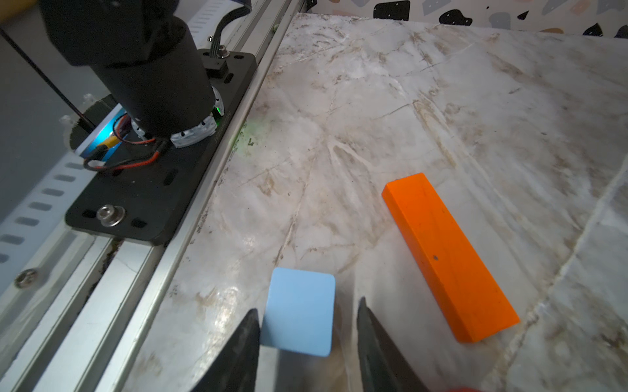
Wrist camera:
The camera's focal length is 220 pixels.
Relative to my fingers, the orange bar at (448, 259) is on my right.
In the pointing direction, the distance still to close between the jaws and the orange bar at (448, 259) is 32 mm.
